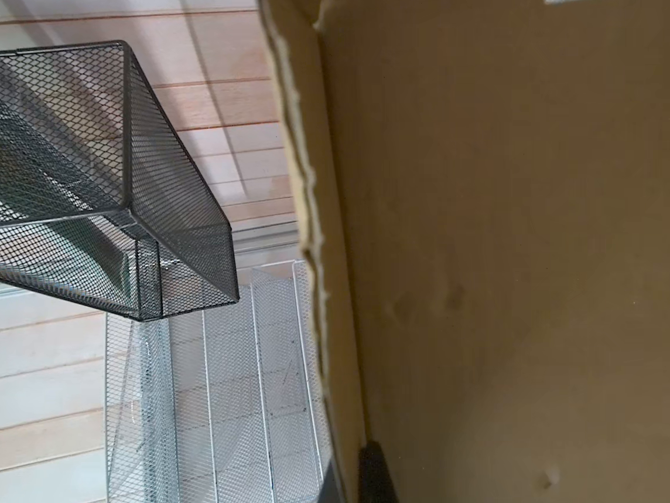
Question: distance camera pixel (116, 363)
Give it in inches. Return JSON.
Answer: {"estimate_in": 25.5}

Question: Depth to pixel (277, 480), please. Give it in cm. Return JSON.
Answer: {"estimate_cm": 60.1}

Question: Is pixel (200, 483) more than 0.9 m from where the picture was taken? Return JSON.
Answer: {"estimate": false}

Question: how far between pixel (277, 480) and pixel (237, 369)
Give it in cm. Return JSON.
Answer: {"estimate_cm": 16.6}

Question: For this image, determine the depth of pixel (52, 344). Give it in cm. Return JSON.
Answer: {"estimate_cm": 65.4}

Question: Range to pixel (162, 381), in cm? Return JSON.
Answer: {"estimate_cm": 61.9}

